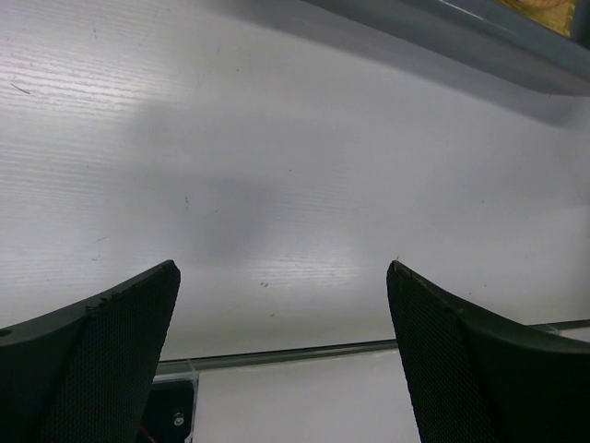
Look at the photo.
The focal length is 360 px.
Compare the depth of point x=554, y=25 and point x=423, y=395. Which is farther? Reply in plain English.
Answer:
I think point x=554, y=25.
Compare the depth of point x=194, y=322 and point x=466, y=194. Which is farther? Reply in plain English.
Answer:
I think point x=466, y=194.
Compare the depth of point x=265, y=323 and point x=88, y=388. Which is farther? Reply in plain English.
Answer:
I think point x=265, y=323.
Estimate the distance from the camera to point x=347, y=207. Round it. Reply in plain English.
Answer:
I'd estimate 16 in.
